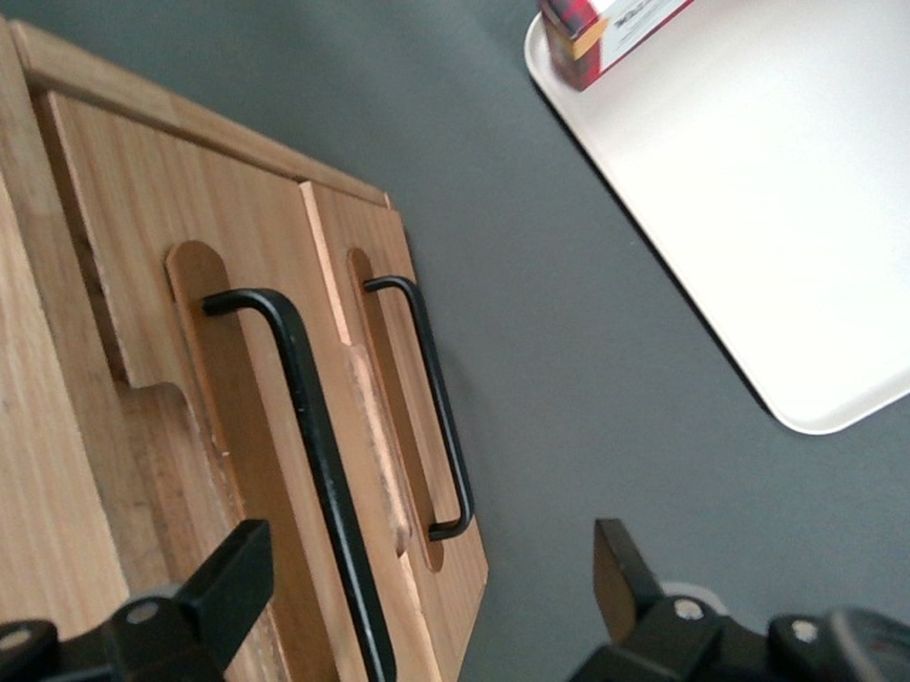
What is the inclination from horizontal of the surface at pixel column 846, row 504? Roughly 0 degrees
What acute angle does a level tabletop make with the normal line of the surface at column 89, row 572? Roughly 88 degrees
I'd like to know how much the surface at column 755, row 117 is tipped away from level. Roughly 0 degrees
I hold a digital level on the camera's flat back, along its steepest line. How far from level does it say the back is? Roughly 15 degrees
